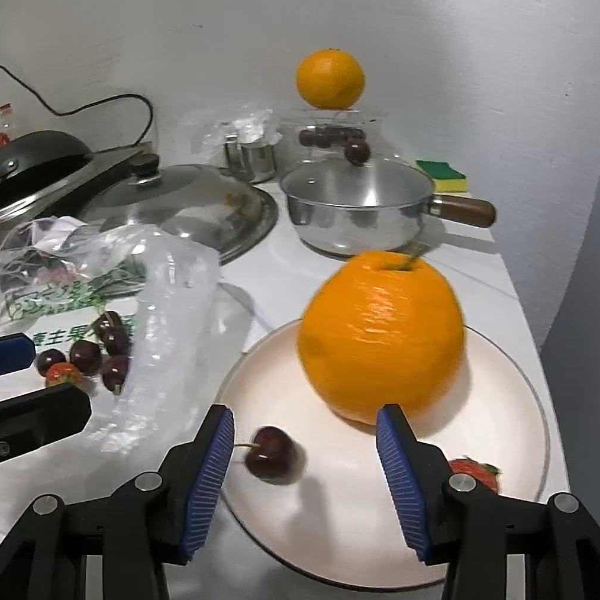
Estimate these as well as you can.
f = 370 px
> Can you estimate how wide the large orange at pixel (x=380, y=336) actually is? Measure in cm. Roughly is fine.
Somewhere near 9cm.
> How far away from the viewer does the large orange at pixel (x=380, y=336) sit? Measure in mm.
159mm from the camera.
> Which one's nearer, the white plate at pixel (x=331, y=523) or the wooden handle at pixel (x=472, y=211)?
It's the white plate.
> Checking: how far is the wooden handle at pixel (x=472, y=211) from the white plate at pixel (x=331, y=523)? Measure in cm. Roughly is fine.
Best guess: 31cm.
